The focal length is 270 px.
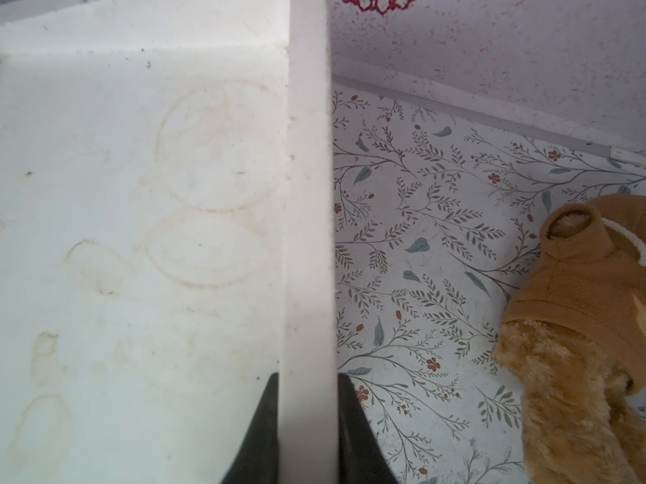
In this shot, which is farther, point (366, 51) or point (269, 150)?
point (366, 51)

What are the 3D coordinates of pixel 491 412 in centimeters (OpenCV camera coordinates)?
(19.0, 17.9, 32.1)

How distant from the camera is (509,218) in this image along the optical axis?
1.226 feet

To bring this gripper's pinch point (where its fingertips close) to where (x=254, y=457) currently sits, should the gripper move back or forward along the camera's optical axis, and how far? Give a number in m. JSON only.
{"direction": "back", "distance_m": 0.035}

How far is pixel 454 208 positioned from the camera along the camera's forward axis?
37.6 cm

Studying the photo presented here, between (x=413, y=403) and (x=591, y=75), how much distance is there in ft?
1.411

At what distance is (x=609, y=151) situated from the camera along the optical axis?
0.404m

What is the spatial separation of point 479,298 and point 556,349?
0.099 m

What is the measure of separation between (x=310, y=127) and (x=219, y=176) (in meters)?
0.050

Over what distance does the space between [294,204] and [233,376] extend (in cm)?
6.2

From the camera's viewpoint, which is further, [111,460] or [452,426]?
[452,426]

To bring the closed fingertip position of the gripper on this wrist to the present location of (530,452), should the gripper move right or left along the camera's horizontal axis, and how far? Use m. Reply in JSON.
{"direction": "right", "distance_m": 0.172}

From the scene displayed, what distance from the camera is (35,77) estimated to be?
130mm

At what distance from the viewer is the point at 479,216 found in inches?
14.72

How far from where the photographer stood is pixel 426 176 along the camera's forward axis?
1.271 ft

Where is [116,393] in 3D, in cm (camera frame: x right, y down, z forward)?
(-7.5, 5.1, 9.5)

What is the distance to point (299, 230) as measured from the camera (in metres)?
0.073

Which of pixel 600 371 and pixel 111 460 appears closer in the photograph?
pixel 111 460

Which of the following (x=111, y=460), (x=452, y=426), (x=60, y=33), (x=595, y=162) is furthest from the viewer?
(x=595, y=162)

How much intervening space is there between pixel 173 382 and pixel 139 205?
6.7cm

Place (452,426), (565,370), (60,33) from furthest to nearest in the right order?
(452,426) > (565,370) > (60,33)

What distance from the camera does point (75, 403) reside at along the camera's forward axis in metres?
0.095

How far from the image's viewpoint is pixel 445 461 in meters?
0.310

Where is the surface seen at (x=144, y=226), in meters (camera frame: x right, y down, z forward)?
(-0.074, -0.006, 0.108)

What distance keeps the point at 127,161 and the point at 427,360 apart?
1.129ft

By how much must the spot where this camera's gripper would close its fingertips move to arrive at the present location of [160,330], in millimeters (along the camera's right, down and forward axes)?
(-56, -18, 3)

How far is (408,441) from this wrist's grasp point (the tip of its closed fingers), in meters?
0.287
